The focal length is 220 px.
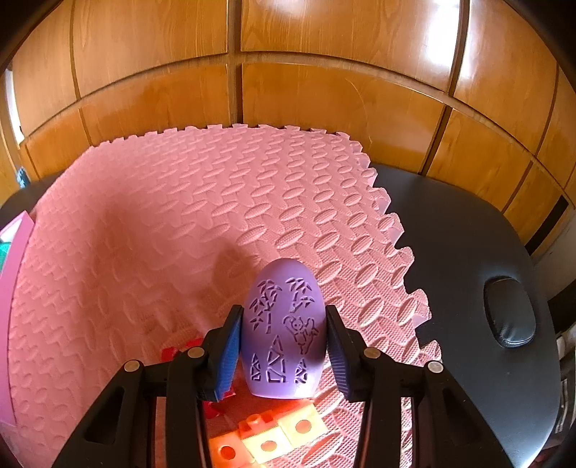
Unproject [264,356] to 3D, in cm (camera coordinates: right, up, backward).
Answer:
(-0.9, -4.8, -9.4)

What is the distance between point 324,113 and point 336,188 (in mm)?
191

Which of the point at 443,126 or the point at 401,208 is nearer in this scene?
the point at 401,208

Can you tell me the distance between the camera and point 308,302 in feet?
0.344

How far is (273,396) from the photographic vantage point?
0.089m

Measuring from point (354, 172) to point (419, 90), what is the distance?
23.5 cm

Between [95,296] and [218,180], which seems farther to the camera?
[218,180]

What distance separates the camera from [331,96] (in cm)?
29.8

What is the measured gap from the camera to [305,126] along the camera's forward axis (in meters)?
0.346

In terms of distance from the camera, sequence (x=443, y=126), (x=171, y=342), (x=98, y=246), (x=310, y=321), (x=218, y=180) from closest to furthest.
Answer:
1. (x=310, y=321)
2. (x=171, y=342)
3. (x=98, y=246)
4. (x=218, y=180)
5. (x=443, y=126)

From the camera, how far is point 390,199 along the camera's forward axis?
0.232m

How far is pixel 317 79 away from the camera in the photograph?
276mm

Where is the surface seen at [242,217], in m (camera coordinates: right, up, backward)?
(-0.037, 0.030, -0.196)

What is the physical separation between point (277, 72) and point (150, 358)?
397 mm

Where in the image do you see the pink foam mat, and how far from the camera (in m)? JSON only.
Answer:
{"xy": [180, 216], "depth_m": 0.192}

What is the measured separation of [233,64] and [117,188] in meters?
0.261

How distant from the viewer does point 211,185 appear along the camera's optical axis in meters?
0.224

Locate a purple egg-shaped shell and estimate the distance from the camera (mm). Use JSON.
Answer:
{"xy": [283, 324], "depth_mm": 98}

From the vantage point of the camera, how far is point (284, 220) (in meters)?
0.197
